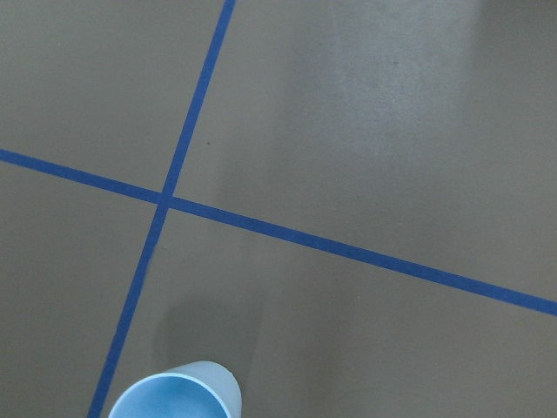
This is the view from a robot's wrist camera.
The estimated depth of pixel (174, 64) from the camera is 35.3 cm.
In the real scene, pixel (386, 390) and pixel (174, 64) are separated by 32.0 cm, point to point.
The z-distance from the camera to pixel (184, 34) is 35.6 cm.
